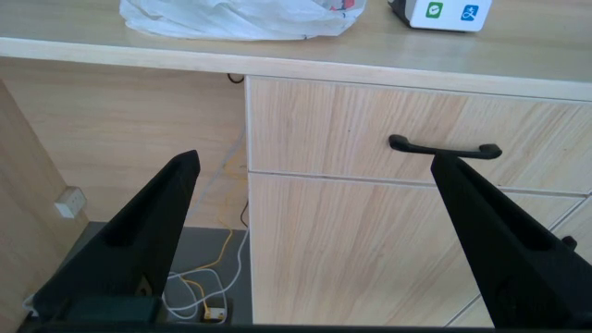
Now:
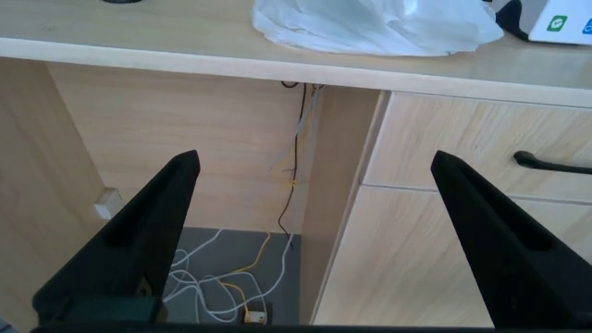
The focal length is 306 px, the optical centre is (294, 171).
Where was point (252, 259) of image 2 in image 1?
[216, 256]
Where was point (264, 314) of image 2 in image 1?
[224, 310]
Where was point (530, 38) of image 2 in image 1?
[411, 24]
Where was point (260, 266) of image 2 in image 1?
[222, 263]
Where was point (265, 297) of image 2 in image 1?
[225, 293]
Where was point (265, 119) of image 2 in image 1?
[216, 115]
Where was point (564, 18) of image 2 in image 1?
[440, 4]
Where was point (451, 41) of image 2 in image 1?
[307, 24]
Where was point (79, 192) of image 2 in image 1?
[33, 191]
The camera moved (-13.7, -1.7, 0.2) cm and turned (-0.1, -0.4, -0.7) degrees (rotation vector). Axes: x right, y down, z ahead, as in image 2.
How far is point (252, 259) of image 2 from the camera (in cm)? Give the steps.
Match in image 1: (216, 256)
Lens distortion: small
Without the rotation = (216, 256) rotated by (0.1, 0.4, 0.7) degrees = (217, 254)
Disparity in x = 217 - 252 = -35 px
Pixels from centre = 217 - 294 = -77 px
Depth = (focal length * move right - pixels from centre * move ahead) / disparity = (306 * (-13.7) - (-77) * 0.2) / (-35) = (-4192.2 - (-15.4)) / (-35) = -4176.8 / (-35) = 119.3 cm
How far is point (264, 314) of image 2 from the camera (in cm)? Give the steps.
Match in image 1: (224, 310)
Lens distortion: small
Without the rotation = (224, 310) rotated by (0.1, 0.4, 0.7) degrees = (225, 308)
Disparity in x = 225 - 264 = -39 px
Pixels from centre = 225 - 294 = -69 px
Depth = (focal length * move right - pixels from centre * move ahead) / disparity = (306 * (-13.7) - (-69) * 0.2) / (-39) = (-4192.2 - (-13.8)) / (-39) = -4178.4 / (-39) = 107.1 cm
